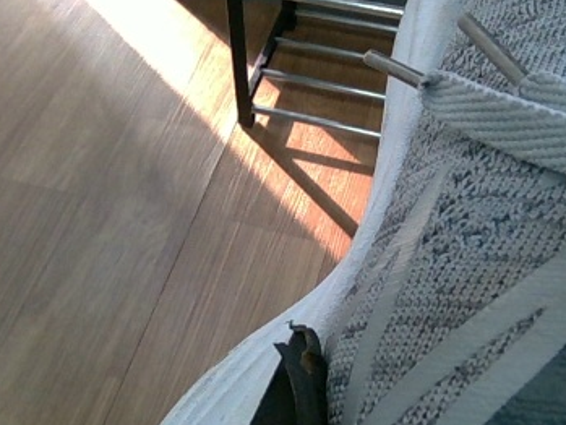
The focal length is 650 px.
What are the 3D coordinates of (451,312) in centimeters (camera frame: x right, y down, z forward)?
(2.0, 1.2, 7.6)

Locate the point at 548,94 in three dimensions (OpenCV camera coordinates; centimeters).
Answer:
(3.5, -1.6, 8.6)

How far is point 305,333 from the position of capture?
94mm

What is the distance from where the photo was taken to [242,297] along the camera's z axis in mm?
630

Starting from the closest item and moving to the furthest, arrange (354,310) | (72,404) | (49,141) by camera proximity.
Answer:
(354,310) → (72,404) → (49,141)

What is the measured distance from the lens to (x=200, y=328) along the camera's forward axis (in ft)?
2.003

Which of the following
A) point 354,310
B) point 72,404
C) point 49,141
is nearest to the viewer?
point 354,310

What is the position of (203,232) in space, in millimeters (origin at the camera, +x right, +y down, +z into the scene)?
(-83, 21, 678)

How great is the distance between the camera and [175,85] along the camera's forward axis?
814 millimetres

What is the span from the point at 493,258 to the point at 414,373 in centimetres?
1.7

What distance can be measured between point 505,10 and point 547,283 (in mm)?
55

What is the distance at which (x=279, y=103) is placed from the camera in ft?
2.570

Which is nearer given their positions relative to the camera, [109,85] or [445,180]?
[445,180]

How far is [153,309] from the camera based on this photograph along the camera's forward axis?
624 millimetres

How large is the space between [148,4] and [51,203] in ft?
1.213

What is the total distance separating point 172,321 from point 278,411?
55.5cm

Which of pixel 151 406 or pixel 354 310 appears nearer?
pixel 354 310

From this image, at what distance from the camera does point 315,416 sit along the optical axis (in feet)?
0.250

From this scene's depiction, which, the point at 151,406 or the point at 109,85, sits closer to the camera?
the point at 151,406

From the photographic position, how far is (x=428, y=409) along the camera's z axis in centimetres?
7.1

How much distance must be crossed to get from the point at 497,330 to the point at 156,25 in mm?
888

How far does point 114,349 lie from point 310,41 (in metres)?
0.471

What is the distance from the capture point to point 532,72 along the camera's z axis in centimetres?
9.4
